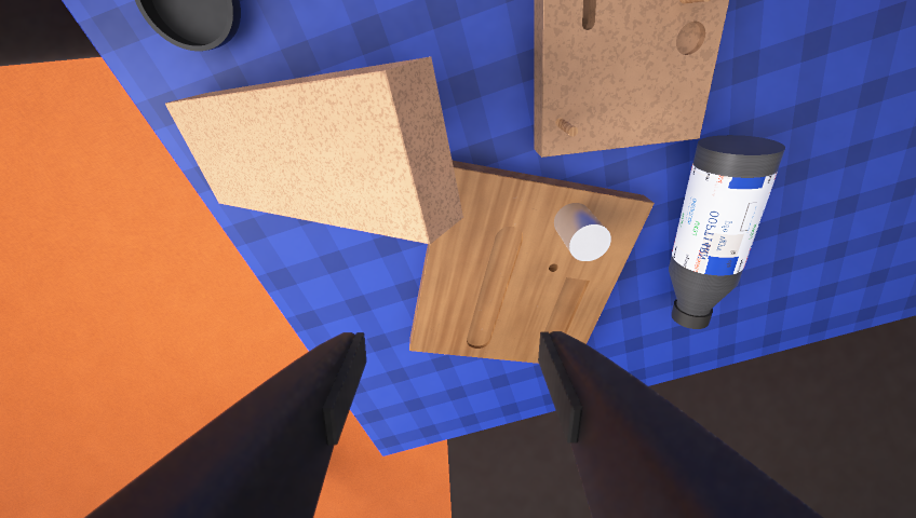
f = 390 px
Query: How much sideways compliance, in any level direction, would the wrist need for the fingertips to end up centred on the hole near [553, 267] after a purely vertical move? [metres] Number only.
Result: 0.14
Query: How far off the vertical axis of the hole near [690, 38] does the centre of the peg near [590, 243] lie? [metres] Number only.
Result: 0.13
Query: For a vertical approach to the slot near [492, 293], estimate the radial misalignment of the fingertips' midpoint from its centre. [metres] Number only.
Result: 0.13
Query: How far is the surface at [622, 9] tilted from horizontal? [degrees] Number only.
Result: 0
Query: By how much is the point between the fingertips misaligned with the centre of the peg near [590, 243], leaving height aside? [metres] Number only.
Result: 0.12
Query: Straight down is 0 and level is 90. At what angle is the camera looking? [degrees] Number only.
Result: 31
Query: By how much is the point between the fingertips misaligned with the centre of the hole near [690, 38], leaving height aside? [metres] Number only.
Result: 0.17
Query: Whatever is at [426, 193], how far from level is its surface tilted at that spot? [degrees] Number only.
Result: 51
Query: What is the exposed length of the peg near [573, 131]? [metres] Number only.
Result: 0.03
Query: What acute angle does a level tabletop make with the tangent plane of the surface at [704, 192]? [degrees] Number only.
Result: 68
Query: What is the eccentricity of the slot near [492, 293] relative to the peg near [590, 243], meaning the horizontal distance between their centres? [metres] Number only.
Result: 0.09
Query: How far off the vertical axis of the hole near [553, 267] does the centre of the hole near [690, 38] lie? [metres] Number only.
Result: 0.18
